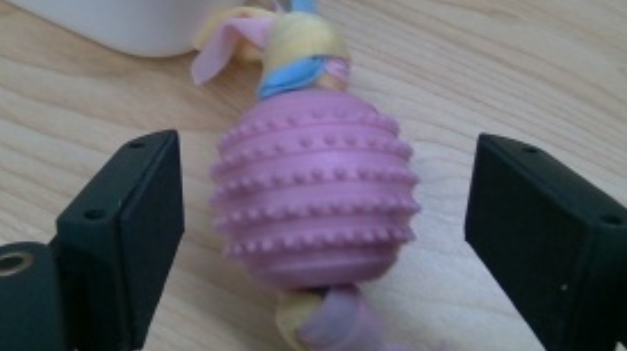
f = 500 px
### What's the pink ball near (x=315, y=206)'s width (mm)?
50 millimetres.

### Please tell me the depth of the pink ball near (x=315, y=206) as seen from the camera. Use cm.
11.0 centimetres.

